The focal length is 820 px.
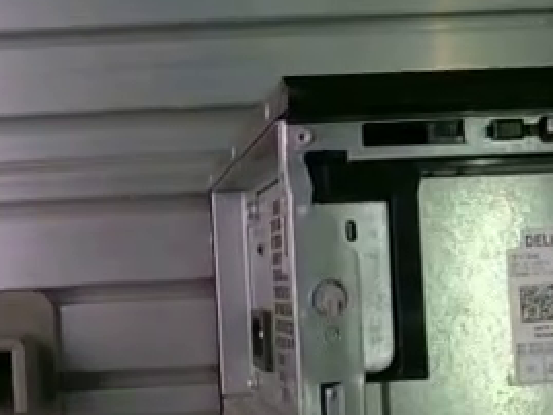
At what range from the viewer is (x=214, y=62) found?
38.4 cm

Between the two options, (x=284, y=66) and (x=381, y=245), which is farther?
(x=284, y=66)

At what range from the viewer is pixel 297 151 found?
0.215m

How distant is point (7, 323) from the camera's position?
13.68 inches

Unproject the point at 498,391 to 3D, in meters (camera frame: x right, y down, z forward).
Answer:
(0.059, 0.050, 0.228)

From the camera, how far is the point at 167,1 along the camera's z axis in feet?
1.257

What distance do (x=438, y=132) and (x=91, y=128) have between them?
19.5 centimetres

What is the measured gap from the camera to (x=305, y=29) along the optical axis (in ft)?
1.295

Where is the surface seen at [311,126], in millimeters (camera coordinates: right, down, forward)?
(8, -21, 216)

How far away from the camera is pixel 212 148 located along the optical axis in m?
0.379

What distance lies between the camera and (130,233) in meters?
0.368

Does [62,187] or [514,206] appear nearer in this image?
[514,206]

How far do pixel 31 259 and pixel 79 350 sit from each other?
1.83 inches

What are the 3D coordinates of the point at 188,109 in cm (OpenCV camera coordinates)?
(-4.1, -4.5, 37.9)

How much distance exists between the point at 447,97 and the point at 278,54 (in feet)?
0.588

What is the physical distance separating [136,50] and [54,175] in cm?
6.9

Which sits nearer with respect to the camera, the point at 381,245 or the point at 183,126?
the point at 381,245

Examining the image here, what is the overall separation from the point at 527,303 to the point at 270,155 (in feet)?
0.292

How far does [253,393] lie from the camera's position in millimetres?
354

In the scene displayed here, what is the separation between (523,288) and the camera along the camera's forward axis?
0.232 metres

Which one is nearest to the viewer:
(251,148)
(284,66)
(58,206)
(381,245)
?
(381,245)

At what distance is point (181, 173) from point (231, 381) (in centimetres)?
9.7

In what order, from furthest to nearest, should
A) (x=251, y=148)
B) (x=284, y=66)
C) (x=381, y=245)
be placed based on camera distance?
(x=284, y=66), (x=251, y=148), (x=381, y=245)
